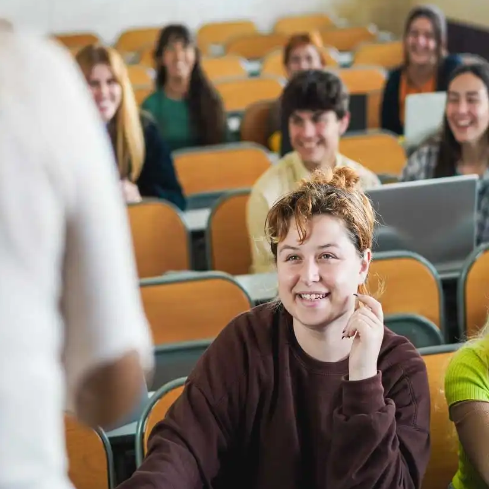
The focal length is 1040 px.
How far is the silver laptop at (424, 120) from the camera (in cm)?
448.4
